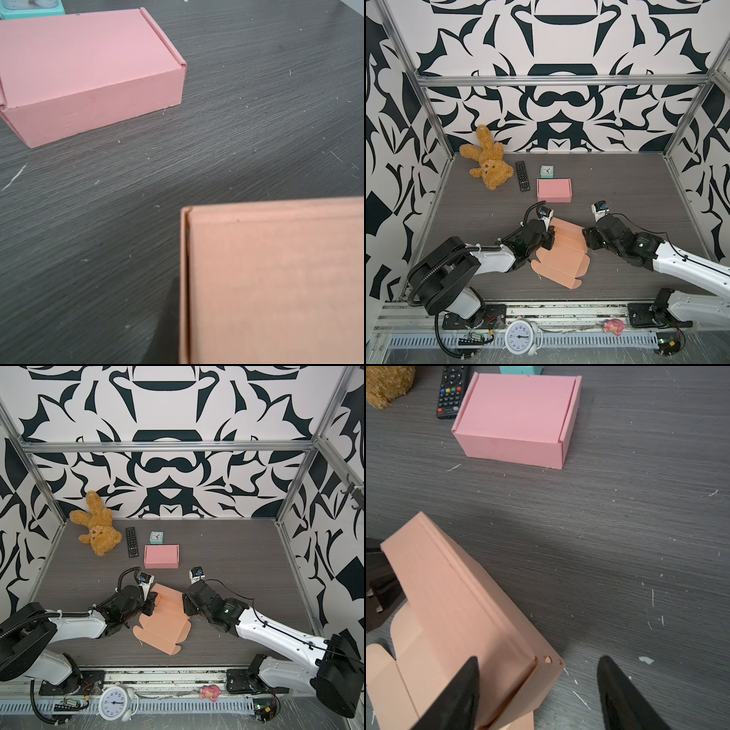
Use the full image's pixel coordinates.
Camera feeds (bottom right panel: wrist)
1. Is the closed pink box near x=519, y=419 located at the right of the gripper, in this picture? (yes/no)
No.
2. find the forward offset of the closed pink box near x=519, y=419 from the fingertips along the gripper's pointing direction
24.0 cm along the approach axis.
